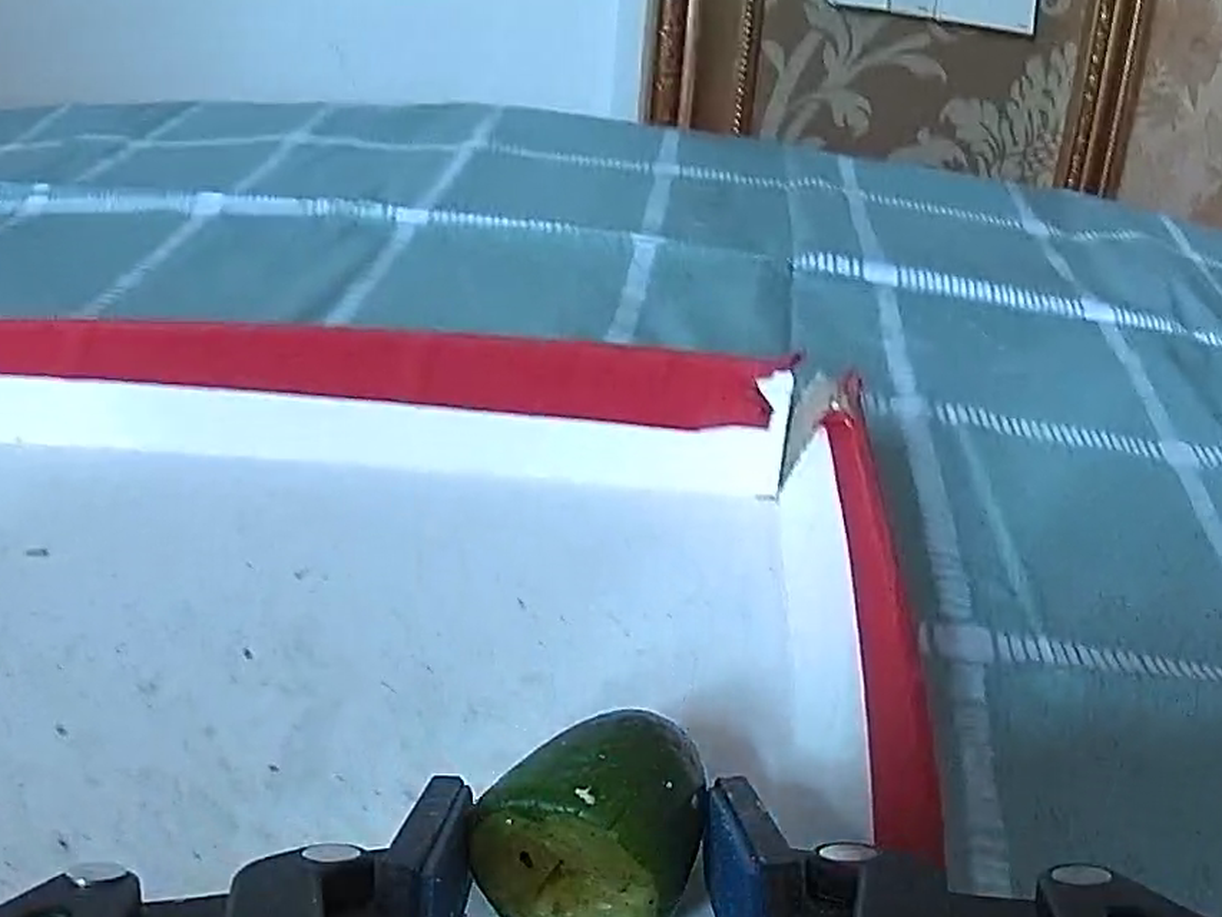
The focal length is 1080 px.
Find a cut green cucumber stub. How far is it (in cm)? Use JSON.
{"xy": [585, 837], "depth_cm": 12.7}
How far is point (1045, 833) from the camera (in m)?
0.180
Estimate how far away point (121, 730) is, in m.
0.184
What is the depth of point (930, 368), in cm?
32.5
